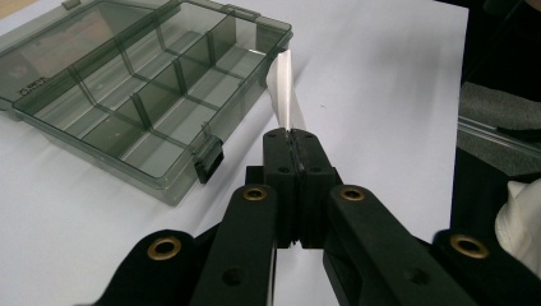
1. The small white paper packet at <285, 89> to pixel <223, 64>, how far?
About 19.3 cm.
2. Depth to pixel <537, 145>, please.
About 114.3 cm.
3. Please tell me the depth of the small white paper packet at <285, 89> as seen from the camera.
About 11.7 cm.
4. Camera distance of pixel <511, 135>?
About 117.1 cm.
